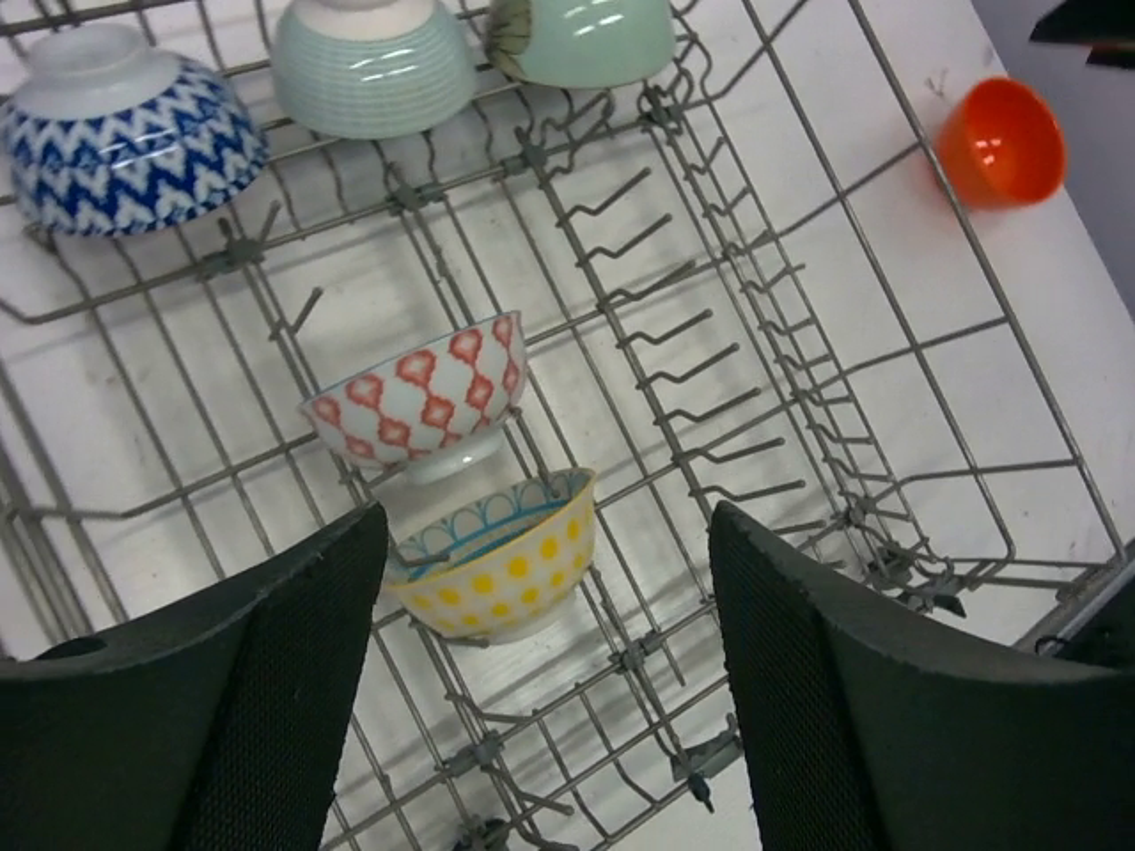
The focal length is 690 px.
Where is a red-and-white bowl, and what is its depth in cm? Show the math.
Position in the image: (422, 394)
Opposite edges: (337, 454), (523, 371)
Span in the image = √((523 - 337)² + (454 - 371)²) = 204 px
Physical span ≈ 9.1 cm
Depth = focal length × physical span / span in the image = 690 × 9.1 / 204 = 30.8 cm
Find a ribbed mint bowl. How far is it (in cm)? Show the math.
Position in the image: (369, 68)
Opposite edges: (272, 70), (474, 70)
Span in the image = 474 - 272 = 202 px
Physical span ≈ 10.4 cm
Depth = focal length × physical span / span in the image = 690 × 10.4 / 202 = 35.5 cm
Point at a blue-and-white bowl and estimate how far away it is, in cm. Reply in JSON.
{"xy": [125, 139], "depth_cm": 28.7}
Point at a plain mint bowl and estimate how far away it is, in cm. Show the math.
Position in the image: (582, 36)
Opposite edges: (485, 45), (674, 45)
Span in the image = 674 - 485 = 189 px
Physical span ≈ 11.2 cm
Depth = focal length × physical span / span in the image = 690 × 11.2 / 189 = 40.9 cm
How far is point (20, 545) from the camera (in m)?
0.354
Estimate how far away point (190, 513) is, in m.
0.379
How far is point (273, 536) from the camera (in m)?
0.391
